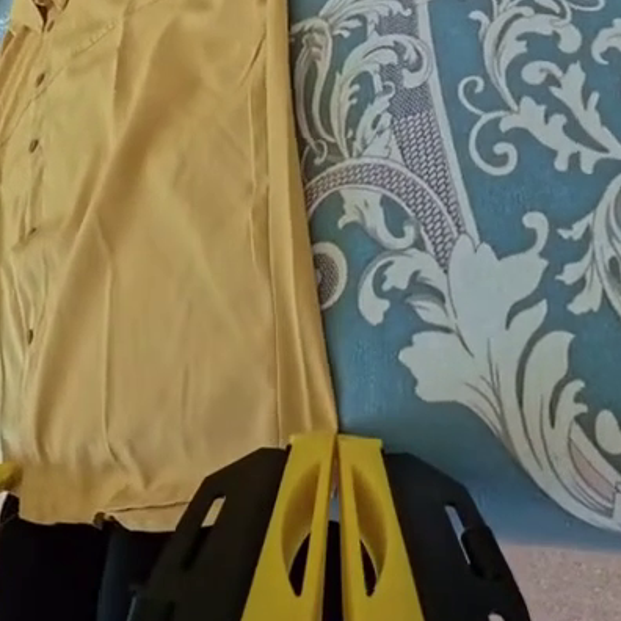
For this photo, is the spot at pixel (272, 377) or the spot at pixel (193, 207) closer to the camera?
the spot at pixel (272, 377)

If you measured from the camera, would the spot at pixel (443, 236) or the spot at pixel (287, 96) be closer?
the spot at pixel (443, 236)

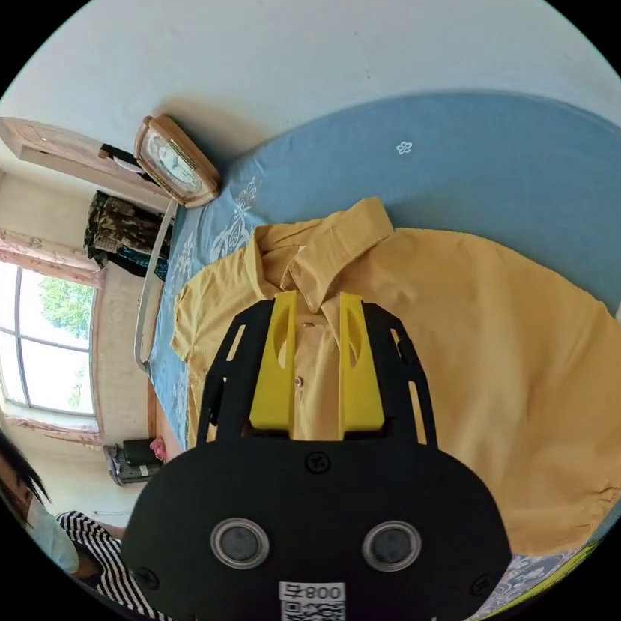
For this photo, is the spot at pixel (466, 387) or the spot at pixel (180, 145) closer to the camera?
the spot at pixel (466, 387)

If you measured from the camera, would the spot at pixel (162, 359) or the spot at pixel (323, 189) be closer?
the spot at pixel (323, 189)

